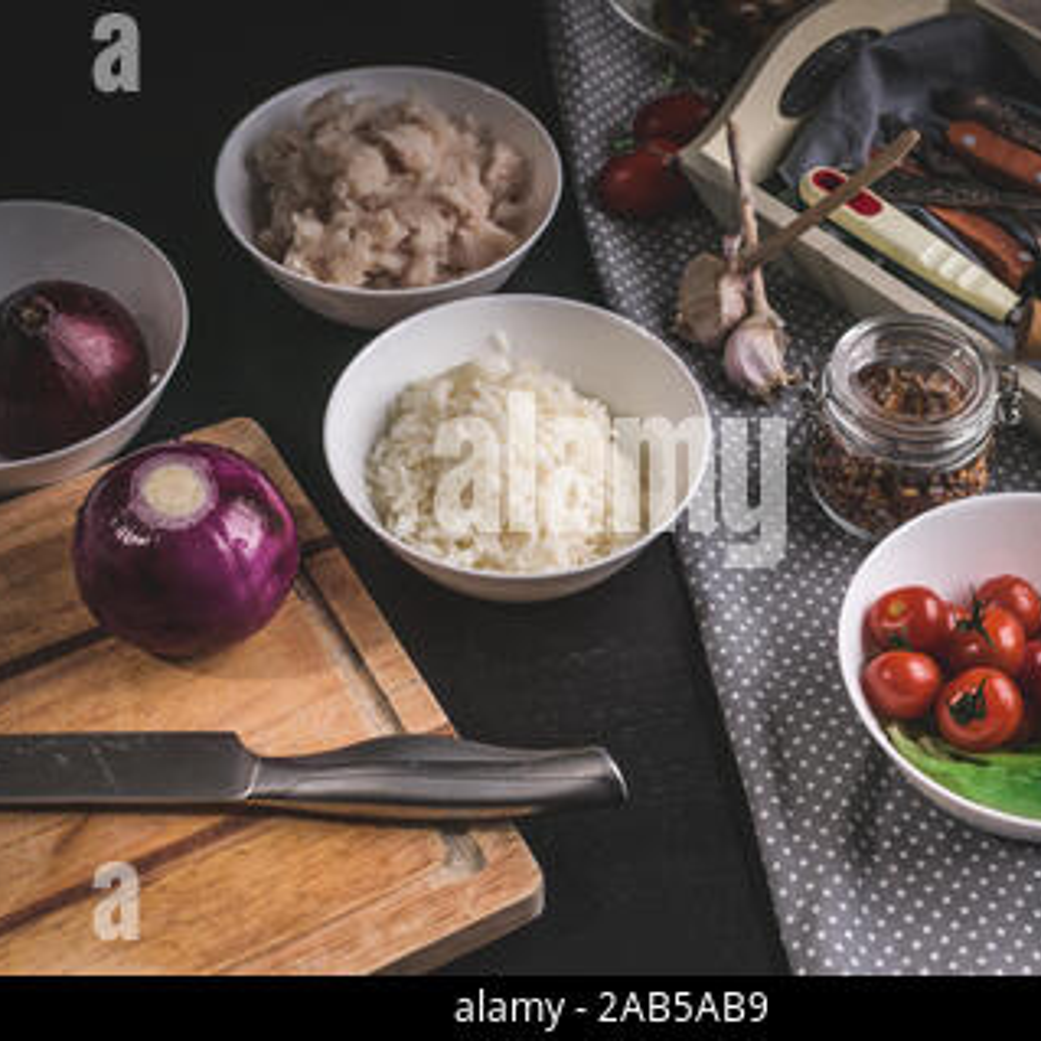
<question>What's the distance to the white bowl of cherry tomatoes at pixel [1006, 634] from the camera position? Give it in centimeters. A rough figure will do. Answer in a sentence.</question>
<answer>I'd estimate 77 centimetres.</answer>
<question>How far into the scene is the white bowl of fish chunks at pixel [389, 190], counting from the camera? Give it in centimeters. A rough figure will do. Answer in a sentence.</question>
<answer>It's 87 centimetres away.</answer>
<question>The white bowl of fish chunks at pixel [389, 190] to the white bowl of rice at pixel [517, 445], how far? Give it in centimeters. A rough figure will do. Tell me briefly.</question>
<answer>About 14 centimetres.</answer>
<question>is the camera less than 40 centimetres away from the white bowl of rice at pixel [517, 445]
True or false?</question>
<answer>False.</answer>
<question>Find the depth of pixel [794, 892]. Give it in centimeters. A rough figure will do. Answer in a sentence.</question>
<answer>The depth is 75 centimetres.</answer>
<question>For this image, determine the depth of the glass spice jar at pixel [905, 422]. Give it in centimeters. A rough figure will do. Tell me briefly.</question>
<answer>About 80 centimetres.</answer>
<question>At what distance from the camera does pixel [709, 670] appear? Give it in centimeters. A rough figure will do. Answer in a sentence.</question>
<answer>The depth is 81 centimetres.</answer>
